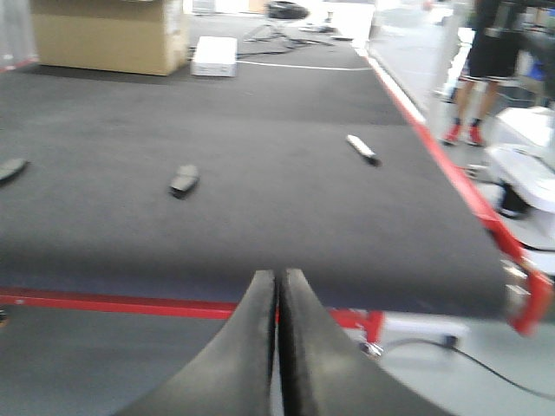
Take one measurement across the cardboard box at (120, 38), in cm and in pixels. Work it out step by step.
True size ≈ 49.1 cm
Opposite edges: (35, 38), (187, 38)
Size in the image = 187 − 35 = 152 px
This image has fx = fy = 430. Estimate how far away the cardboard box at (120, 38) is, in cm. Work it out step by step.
Distance = focal length × true size / size in the image = 430 × 49.1 / 152 = 138.9 cm
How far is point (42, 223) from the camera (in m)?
0.617
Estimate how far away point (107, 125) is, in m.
0.982
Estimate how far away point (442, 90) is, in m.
1.066
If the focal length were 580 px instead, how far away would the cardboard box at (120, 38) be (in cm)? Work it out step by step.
Distance = focal length × true size / size in the image = 580 × 49.1 / 152 = 187.4 cm
